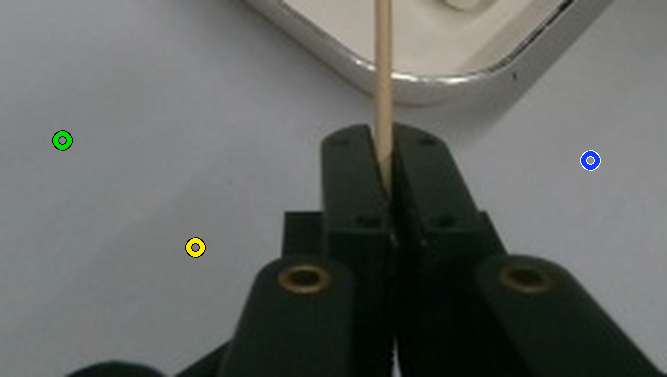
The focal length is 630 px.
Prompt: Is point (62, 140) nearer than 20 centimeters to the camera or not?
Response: Yep

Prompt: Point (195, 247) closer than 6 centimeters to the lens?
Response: Nope

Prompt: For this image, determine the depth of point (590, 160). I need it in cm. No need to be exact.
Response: 16 centimeters

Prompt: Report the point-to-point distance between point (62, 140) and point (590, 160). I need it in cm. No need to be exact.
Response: 13 centimeters

